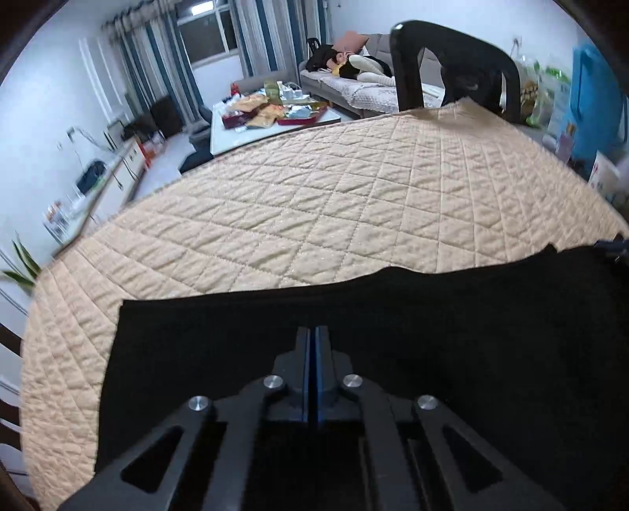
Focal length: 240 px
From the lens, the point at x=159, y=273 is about 6.8 in away.
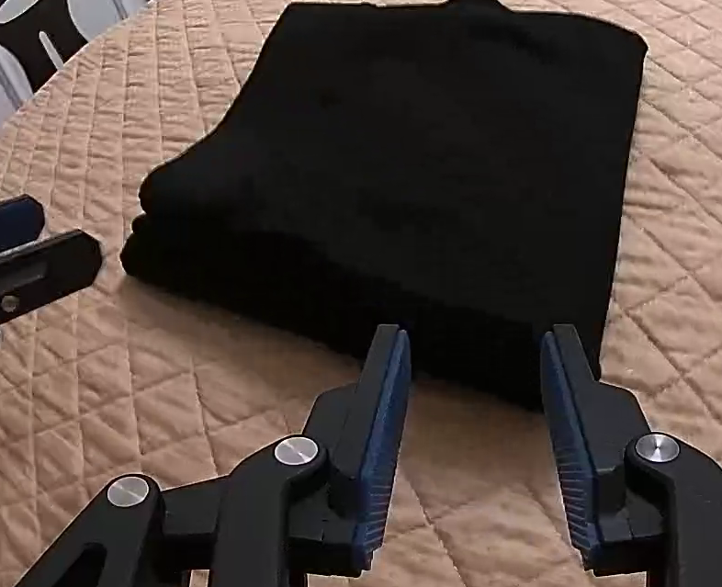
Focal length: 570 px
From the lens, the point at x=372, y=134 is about 8.8 in away.
